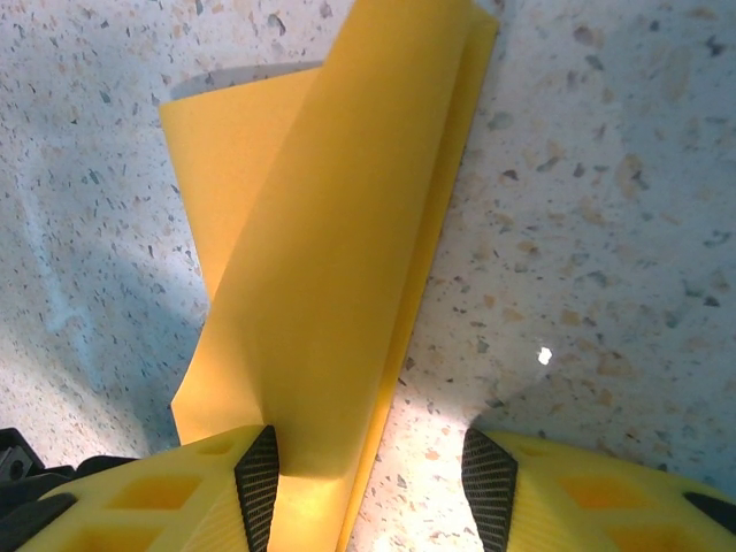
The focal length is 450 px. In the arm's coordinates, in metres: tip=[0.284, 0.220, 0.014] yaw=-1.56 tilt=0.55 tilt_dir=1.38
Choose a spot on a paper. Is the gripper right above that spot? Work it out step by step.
Paper: at (322, 253)
Spot straight below the gripper: (393, 427)
Gap right in the picture ≈ -0.010 m
Gap up in the picture ≈ 0.041 m
Picture right, in the arm's axes = (cos(yaw), sin(yaw)) = (cos(-1.56), sin(-1.56)) = (0.011, -1.000)
Picture up, in the arm's axes = (-sin(yaw), cos(yaw)) = (1.000, 0.011)
Move = gap right * picture right + gap up * picture up = -0.010 * (0.011, -1.000) + 0.041 * (1.000, 0.011) = (0.041, 0.010) m
Target = tip + move = (0.284, 0.220) + (0.041, 0.010) = (0.325, 0.230) m
Length of the move = sqrt(0.041^2 + 0.010^2) = 0.042 m
Lined up (within 0.02 m)? 0.042 >= 0.02, so no
